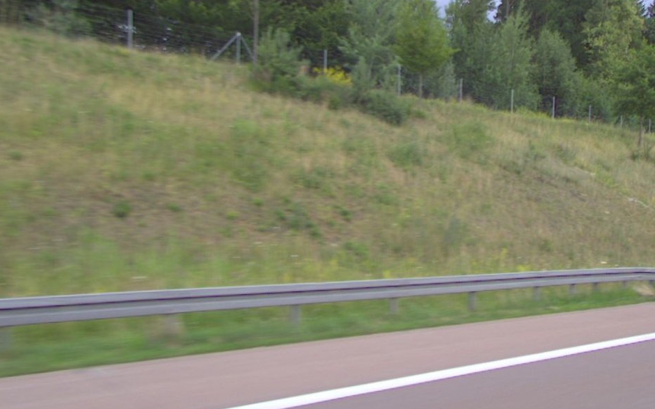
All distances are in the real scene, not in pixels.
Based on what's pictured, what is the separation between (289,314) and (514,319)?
4.08 meters

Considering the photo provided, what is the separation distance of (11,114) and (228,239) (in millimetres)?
6620

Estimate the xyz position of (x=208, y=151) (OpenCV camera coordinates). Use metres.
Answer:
(-3.34, -1.44, 20.06)

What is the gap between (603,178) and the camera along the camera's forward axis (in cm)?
3394

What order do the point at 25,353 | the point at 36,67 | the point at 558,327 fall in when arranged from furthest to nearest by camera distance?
the point at 36,67 → the point at 558,327 → the point at 25,353

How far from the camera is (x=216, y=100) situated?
970 inches

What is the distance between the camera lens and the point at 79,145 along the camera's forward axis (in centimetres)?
1793

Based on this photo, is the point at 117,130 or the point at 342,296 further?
the point at 117,130

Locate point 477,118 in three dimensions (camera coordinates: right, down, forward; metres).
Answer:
(8.27, -4.53, 37.56)

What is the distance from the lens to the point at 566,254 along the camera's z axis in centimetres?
2255

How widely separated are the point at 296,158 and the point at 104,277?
33.6ft

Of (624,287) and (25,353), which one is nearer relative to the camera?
(25,353)

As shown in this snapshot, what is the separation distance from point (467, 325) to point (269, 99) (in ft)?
55.6

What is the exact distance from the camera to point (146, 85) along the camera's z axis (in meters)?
23.5

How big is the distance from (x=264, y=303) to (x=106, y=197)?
298 inches

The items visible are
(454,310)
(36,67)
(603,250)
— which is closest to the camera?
(454,310)

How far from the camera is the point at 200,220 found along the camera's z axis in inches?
655

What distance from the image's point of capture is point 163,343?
8919 millimetres

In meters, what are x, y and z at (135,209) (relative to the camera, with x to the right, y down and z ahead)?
(-4.33, 0.12, 16.14)

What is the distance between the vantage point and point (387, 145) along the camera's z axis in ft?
87.0

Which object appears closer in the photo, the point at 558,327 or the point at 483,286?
the point at 558,327

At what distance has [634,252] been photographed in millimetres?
25168

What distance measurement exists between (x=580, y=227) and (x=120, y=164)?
1717 centimetres
